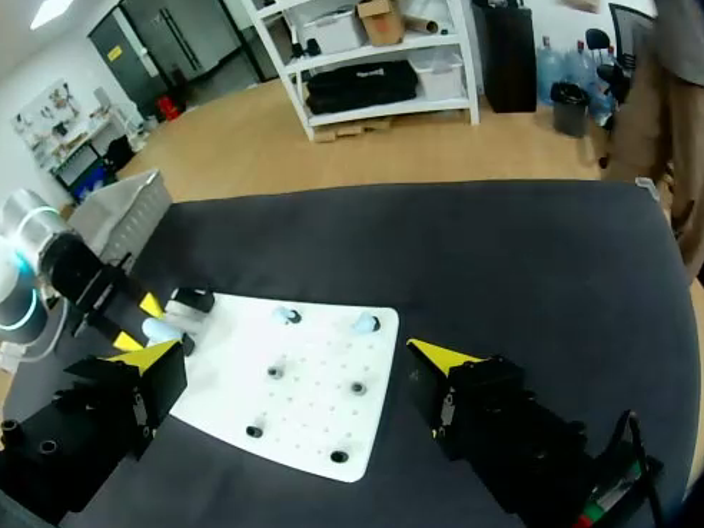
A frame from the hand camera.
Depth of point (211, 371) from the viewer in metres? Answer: That's 0.28m.
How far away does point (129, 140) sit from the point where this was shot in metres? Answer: Maybe 3.30m.
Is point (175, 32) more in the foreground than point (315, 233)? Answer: No.
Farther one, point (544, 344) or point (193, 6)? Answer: The farther one is point (193, 6).
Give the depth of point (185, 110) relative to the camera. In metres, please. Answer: Maybe 3.56m.
